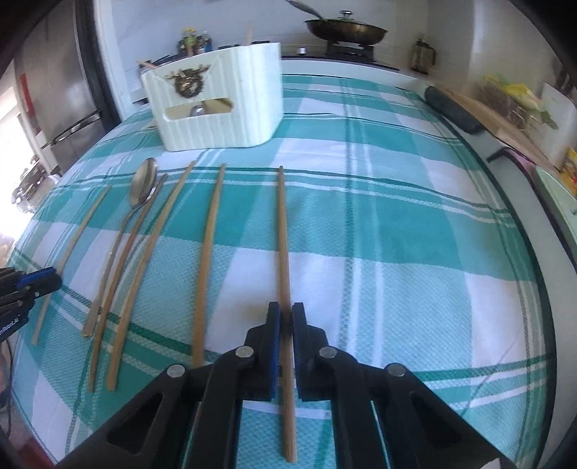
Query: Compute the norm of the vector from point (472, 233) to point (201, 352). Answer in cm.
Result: 24 cm.
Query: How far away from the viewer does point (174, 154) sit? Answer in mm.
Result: 254 mm.
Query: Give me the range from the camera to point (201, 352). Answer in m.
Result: 0.11 m.
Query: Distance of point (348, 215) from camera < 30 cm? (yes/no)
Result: Yes.
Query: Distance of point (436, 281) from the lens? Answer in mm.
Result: 132 mm.
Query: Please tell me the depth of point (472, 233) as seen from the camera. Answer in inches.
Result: 6 in.
